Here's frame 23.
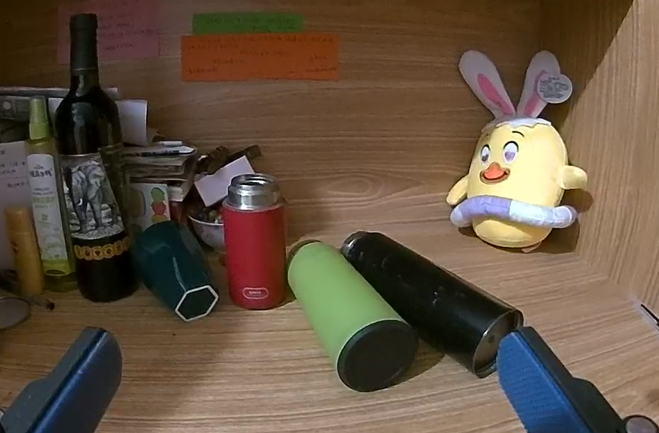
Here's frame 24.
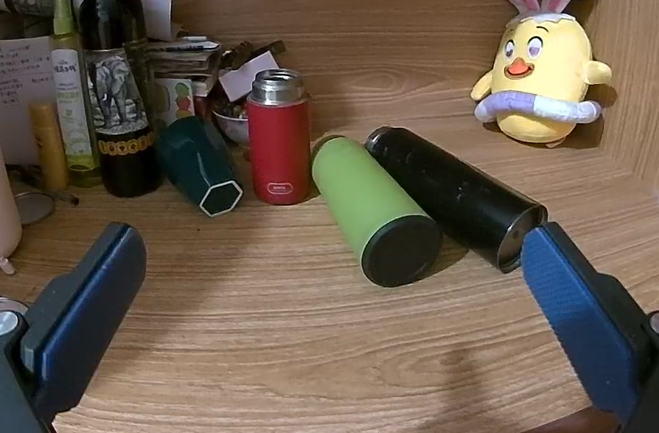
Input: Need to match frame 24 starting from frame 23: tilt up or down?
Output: Down
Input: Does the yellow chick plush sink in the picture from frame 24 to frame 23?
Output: Yes
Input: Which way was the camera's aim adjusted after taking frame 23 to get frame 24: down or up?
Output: Down
